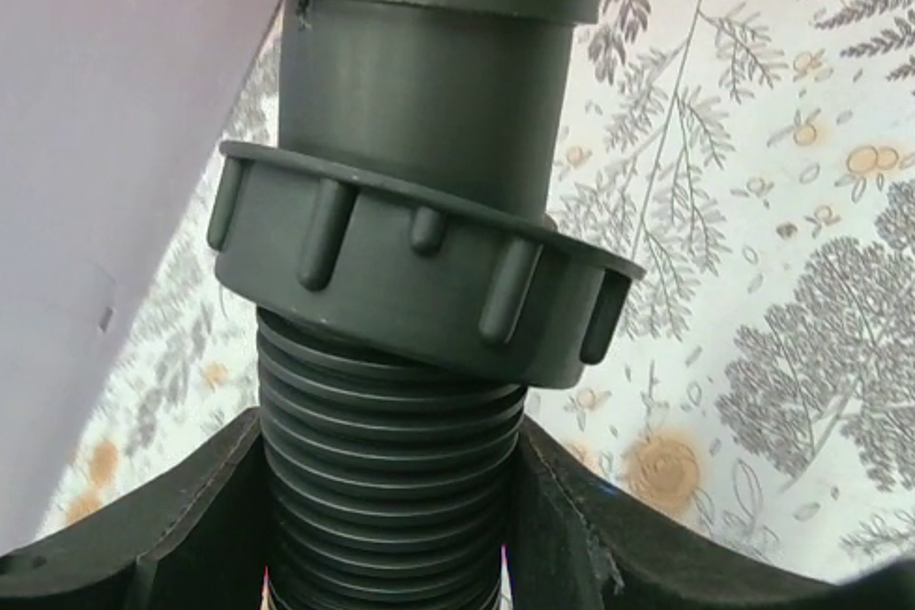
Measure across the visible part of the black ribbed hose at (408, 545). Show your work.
Actual size: about 3.8 cm
Endpoints: (275, 545), (500, 545)
Size in the image = 500 - 275 = 225 px
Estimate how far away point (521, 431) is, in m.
0.128
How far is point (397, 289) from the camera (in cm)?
9.5
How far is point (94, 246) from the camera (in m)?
0.484
